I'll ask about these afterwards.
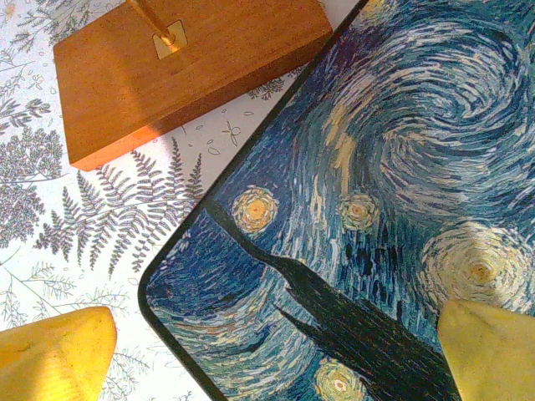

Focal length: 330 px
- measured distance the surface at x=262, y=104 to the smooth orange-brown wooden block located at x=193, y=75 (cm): 5.3
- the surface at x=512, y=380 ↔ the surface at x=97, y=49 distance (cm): 31.7
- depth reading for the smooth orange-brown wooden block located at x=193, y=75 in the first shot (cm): 22.9
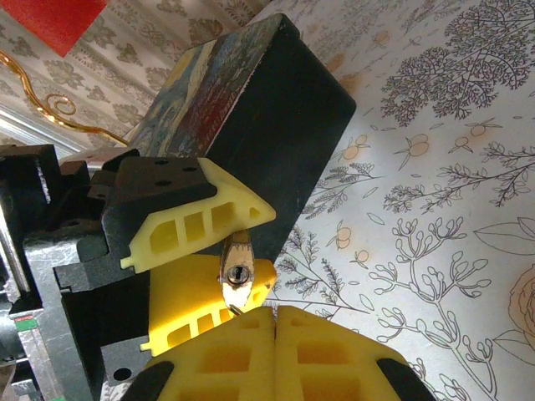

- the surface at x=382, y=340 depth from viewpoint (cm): 15.6
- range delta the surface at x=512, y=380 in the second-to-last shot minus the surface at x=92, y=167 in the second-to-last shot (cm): -18.9
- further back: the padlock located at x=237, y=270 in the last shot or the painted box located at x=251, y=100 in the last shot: painted box
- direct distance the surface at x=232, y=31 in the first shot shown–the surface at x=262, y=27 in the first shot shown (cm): 2.2
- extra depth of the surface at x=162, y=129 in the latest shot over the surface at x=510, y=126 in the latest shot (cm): 10.1
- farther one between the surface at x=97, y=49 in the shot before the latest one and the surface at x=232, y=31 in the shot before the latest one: surface at x=97, y=49 in the shot before the latest one
